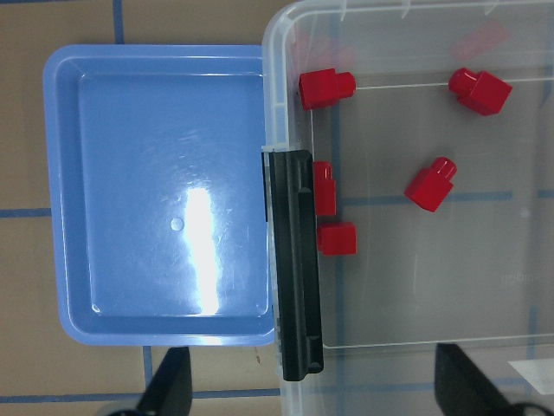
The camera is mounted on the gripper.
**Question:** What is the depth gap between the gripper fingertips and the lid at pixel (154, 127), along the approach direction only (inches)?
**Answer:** 12.0 in in the pointing direction.

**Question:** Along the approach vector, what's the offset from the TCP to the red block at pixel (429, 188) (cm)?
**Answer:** 27.7 cm ahead.

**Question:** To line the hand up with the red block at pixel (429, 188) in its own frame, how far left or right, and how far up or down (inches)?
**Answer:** The gripper should go 5.7 in to the right and 1.9 in up.

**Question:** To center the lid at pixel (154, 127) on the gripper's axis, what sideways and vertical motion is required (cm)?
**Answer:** The in-plane displacement from the gripper axis to the lid at pixel (154, 127) amounts to 15.5 cm to the left and 11.5 cm up.

